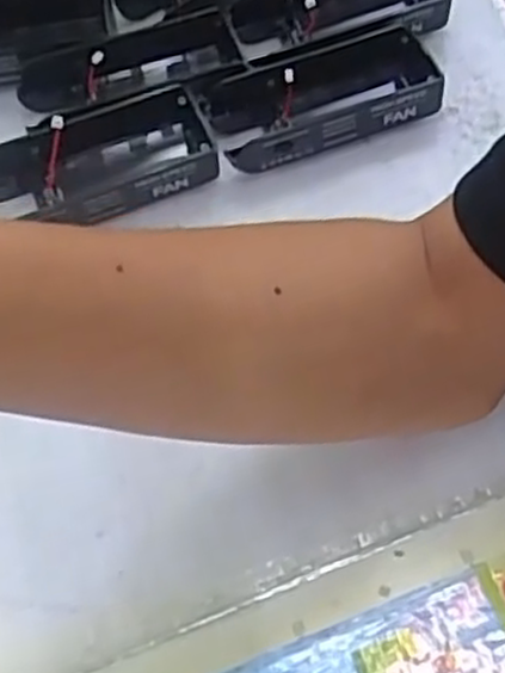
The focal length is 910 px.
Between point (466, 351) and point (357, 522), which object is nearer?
point (466, 351)

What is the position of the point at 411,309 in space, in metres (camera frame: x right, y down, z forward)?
(0.053, -0.009, 0.298)

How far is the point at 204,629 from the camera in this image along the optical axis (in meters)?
0.335

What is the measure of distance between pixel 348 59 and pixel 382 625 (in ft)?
0.861

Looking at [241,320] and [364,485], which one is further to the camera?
[364,485]

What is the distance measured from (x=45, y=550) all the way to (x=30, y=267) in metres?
0.169

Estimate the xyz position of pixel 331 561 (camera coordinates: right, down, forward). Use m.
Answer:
(0.030, 0.084, 0.345)

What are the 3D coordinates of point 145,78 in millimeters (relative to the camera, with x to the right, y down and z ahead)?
(-55, -133, 466)

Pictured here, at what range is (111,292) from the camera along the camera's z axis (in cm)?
23.4

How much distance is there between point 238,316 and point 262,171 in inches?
7.14

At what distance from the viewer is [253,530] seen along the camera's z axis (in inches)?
13.84

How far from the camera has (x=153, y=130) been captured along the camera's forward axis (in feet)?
1.451

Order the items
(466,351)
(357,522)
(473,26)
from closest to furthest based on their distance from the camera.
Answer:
(466,351) < (357,522) < (473,26)

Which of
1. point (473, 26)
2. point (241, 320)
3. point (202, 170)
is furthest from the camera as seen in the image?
point (473, 26)

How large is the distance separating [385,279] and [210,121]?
179 mm

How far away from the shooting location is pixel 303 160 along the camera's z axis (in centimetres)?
42.9

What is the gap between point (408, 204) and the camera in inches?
16.34

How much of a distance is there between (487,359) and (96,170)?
0.215m

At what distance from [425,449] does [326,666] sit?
0.090m

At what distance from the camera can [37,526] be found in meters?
0.361

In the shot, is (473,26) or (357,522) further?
(473,26)

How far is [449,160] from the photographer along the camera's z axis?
0.426 m

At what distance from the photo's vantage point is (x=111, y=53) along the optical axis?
45.5 cm
